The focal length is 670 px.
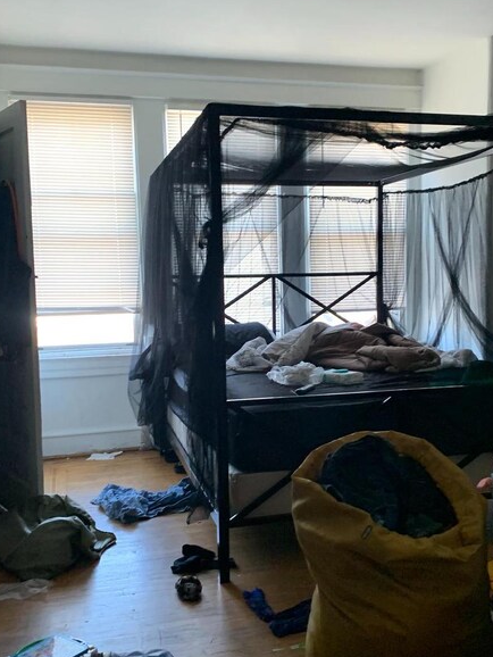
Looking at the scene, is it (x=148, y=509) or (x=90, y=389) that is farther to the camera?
(x=90, y=389)

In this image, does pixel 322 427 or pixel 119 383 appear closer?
pixel 322 427

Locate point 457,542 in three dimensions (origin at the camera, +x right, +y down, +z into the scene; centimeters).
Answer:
(51, 52, 160)

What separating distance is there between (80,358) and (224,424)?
221 centimetres

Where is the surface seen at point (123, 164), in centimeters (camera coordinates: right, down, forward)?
(-85, -113, 472)

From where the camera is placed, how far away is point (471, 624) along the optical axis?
1.59 meters

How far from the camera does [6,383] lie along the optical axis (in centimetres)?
340

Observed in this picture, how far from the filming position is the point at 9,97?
444 cm

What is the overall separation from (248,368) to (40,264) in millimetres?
1748

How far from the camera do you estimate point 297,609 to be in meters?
2.43

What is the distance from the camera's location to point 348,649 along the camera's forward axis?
5.22 ft

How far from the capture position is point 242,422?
109 inches

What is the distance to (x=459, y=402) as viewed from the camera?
3007mm

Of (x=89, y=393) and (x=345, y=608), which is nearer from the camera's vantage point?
(x=345, y=608)

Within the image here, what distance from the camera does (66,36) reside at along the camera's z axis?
4.22 m

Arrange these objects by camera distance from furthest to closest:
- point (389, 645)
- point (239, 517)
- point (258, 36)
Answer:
point (258, 36) → point (239, 517) → point (389, 645)

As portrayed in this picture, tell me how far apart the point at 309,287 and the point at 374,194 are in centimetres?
77

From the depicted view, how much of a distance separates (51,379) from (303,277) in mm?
1846

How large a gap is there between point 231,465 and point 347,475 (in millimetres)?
1077

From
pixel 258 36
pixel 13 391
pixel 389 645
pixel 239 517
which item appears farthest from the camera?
pixel 258 36

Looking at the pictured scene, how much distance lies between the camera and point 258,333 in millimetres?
4447

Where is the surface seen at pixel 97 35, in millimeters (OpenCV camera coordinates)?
(-904, -1777, 4187)

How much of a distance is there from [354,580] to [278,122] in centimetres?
186
